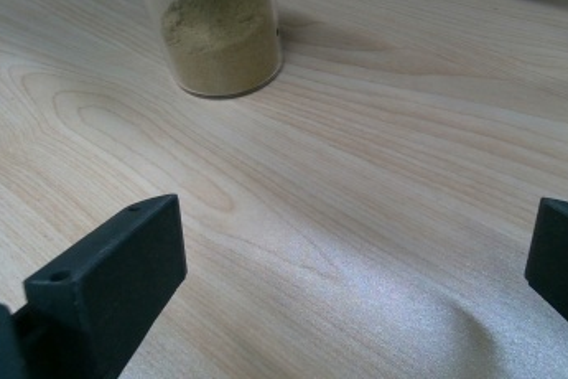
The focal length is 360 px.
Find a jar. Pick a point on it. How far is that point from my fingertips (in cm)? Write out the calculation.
Where the fingertips would meet: at (350, 208), depth ≈ 11.2 cm
Jar: at (219, 37), depth ≈ 13.0 cm
Forward = object depth − fingertip depth = 13.0 − 11.2 = 1.8 cm
Right of the fingertips ≈ -4.6 cm
Down from the fingertips ≈ -6.1 cm
Total distance = √(forward² + right² + down²) = √(1.8² + (-4.6)² + (-6.1)²) = 7.8 cm
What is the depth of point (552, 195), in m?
0.115
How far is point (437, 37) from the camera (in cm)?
17.3
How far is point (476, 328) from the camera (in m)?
0.090
